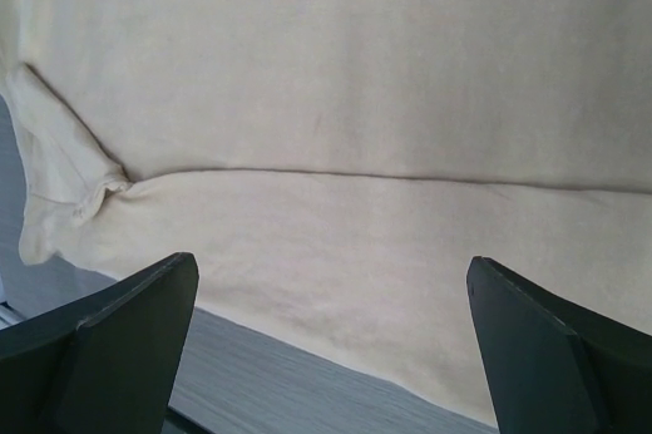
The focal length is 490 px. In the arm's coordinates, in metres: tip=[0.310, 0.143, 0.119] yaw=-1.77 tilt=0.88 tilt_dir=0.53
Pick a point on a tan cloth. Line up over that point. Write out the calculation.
Tan cloth: pixel (349, 94)
Spot straight below the gripper: (470, 200)
Error right in the picture ≈ -0.069 m
Error up in the picture ≈ 0.045 m
Picture right, in the arm's axes = (cos(yaw), sin(yaw)) = (cos(-1.77), sin(-1.77)) = (-0.198, -0.980)
Picture up, in the arm's axes = (-sin(yaw), cos(yaw)) = (0.980, -0.198)
Move = error right · picture right + error up · picture up = -0.069 · (-0.198, -0.980) + 0.045 · (0.980, -0.198) = (0.058, 0.059) m
Target = tip + move = (0.310, 0.143) + (0.058, 0.059) = (0.368, 0.202) m
Length of the move = √(0.058² + 0.059²) = 0.083 m
Lined up before the move (within 0.02 m)? 0.083 ≥ 0.02, so no
